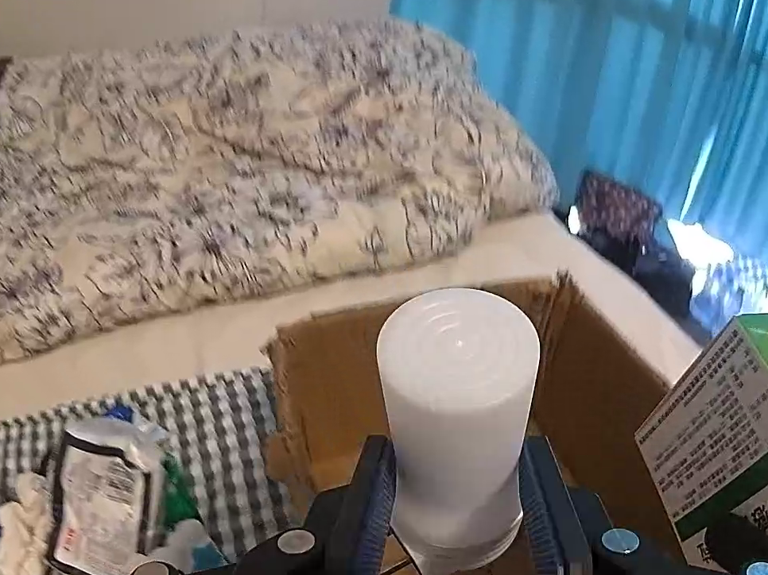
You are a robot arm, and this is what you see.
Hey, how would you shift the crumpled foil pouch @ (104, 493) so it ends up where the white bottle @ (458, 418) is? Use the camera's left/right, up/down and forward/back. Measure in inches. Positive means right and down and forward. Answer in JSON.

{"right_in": 9.9, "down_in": -4.1, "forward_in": -7.3}

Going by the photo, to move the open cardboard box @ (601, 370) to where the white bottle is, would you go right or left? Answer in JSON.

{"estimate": "left"}

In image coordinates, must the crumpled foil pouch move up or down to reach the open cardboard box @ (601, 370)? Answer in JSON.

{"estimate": "up"}

